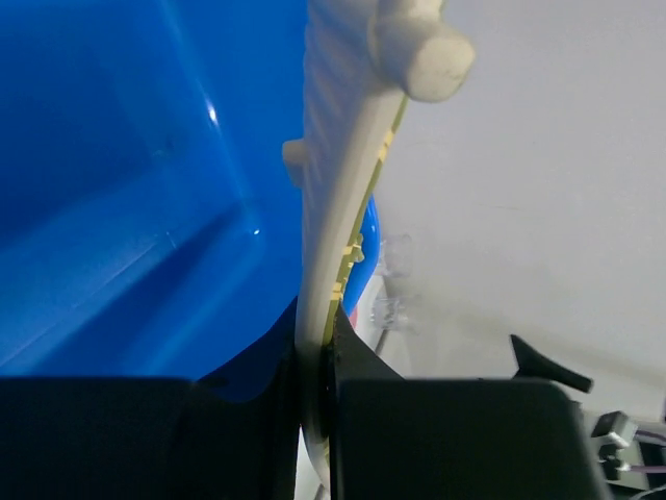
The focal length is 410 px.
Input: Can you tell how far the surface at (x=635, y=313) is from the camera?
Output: 30.3 inches.
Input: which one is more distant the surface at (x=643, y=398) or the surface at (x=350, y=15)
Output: The surface at (x=643, y=398).
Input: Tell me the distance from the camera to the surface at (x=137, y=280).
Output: 13.6 inches.
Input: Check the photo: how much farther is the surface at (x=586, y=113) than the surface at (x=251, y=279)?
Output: 6.8 inches.
